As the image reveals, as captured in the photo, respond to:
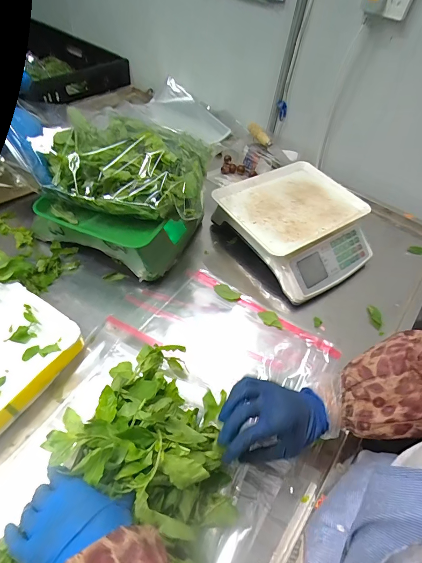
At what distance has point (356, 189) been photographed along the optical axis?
86.5 centimetres

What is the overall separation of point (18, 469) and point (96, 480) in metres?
0.15

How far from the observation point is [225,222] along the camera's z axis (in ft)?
2.25

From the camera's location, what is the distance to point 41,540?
11.40 inches

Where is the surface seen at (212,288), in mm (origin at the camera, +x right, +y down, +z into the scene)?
(3, 14, 615)

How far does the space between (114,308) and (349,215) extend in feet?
1.66

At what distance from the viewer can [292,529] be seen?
1.271ft

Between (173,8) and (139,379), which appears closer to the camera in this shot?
(139,379)

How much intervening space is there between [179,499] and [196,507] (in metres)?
0.03

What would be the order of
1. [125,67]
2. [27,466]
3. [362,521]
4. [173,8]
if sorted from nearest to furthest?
1. [362,521]
2. [27,466]
3. [173,8]
4. [125,67]

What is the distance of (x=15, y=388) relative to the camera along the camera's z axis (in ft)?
1.35

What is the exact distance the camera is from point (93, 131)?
1.846ft

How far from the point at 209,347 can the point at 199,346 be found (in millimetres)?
16

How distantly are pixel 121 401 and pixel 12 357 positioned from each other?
18.9cm

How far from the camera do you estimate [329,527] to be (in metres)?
0.31

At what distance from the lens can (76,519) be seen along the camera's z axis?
298mm

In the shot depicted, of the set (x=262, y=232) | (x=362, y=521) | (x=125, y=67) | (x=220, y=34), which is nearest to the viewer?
(x=362, y=521)

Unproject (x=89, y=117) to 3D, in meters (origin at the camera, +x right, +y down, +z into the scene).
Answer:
(-0.229, -0.310, 0.612)

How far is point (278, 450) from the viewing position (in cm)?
37.8

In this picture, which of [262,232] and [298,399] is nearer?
[298,399]

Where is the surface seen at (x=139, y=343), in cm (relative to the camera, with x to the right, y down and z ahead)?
(-11.6, 10.1, 52.6)

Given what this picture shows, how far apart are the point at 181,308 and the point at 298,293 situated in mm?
215

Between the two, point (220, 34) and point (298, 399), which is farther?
point (220, 34)
